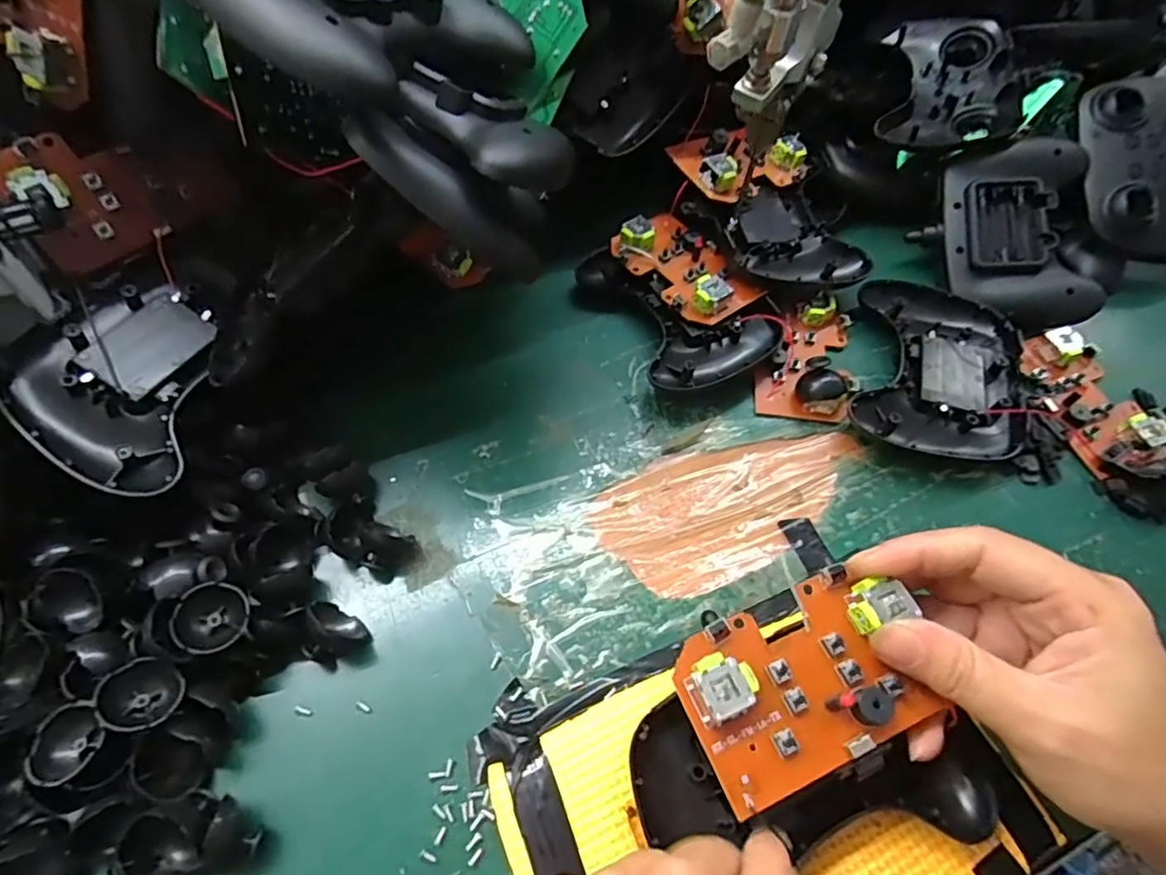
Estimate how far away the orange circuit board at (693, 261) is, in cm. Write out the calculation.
Endpoints: (627, 222), (735, 314)
Actual size ≈ 8.7 cm
Size in the image = √((735 − 627)² + (314 − 222)²) = 142 px
Focal length ≈ 620 px
Distance from the camera = focal length × actual size ÷ size in the image = 620 × 8.7 ÷ 142 = 38.0 cm
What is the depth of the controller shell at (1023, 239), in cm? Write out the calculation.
Endpoints: (1028, 137), (1027, 331)
Actual size ≈ 12.0 cm
Size in the image = √((1028 − 1027)² + (331 − 137)²) = 194 px
Distance from the camera = focal length × actual size ÷ size in the image = 620 × 12.0 ÷ 194 = 38.4 cm
